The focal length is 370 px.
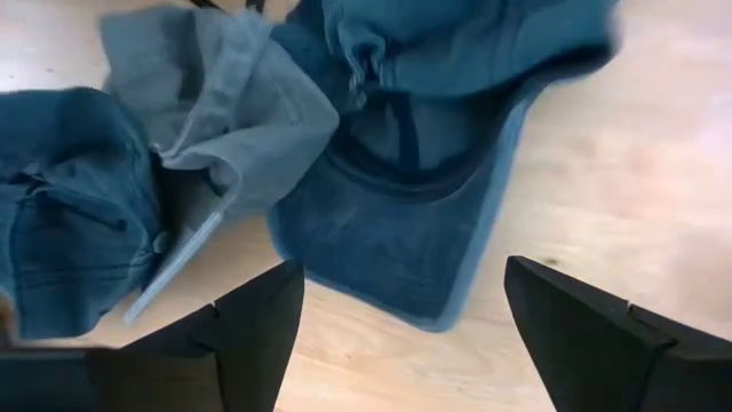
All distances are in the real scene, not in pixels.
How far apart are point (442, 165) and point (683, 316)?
16.2cm

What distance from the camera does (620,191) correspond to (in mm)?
213

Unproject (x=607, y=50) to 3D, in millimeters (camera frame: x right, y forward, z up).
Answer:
(91, 138, 60)

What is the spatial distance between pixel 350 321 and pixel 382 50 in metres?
0.18

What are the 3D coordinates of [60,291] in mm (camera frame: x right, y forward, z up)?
(-236, 280, -63)

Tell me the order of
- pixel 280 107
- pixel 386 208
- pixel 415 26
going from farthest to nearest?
1. pixel 386 208
2. pixel 280 107
3. pixel 415 26

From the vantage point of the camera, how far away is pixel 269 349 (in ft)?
0.26

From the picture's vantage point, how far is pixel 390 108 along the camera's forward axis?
0.22 m

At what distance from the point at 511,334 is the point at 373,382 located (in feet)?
0.33

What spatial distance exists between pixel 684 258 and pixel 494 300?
10.6cm

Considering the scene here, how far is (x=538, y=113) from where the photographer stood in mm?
222

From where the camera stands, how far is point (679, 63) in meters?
0.20

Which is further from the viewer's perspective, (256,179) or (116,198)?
(116,198)

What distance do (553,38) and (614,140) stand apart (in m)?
0.10

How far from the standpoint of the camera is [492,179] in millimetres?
159

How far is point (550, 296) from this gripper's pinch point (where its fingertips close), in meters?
0.04

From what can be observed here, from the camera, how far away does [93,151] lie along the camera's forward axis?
24.4 cm

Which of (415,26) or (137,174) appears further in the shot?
(137,174)

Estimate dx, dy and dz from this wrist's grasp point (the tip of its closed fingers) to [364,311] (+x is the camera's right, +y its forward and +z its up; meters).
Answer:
(-0.013, 0.148, -0.053)

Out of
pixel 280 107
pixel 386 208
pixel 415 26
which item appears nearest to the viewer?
pixel 415 26

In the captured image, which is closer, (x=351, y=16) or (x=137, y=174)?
(x=351, y=16)

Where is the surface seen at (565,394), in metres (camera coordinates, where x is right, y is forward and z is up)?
(0.043, 0.080, -0.041)

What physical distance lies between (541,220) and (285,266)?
18.0cm

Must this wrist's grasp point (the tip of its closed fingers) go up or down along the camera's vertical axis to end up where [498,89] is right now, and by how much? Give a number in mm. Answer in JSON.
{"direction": "up", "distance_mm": 72}

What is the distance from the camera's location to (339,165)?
0.23 m

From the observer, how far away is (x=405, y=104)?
21.2 centimetres

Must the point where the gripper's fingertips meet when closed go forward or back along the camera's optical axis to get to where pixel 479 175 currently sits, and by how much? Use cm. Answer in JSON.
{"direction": "forward", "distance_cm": 5.5}
